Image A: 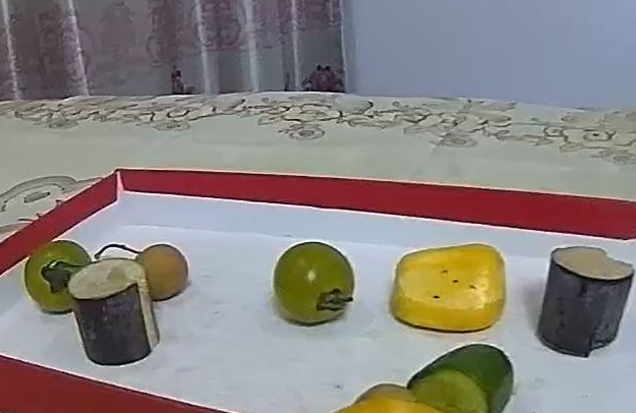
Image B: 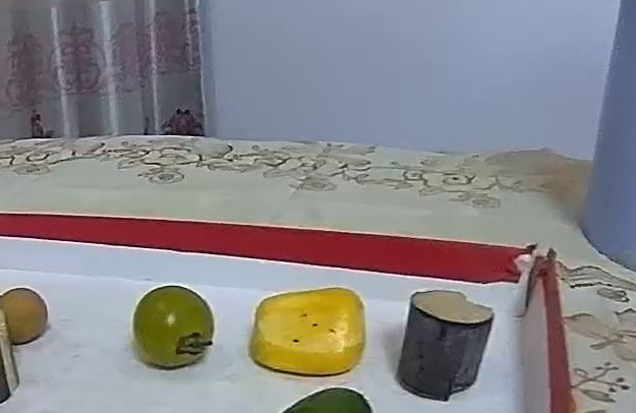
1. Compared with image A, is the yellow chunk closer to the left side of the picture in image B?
yes
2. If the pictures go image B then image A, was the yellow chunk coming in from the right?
no
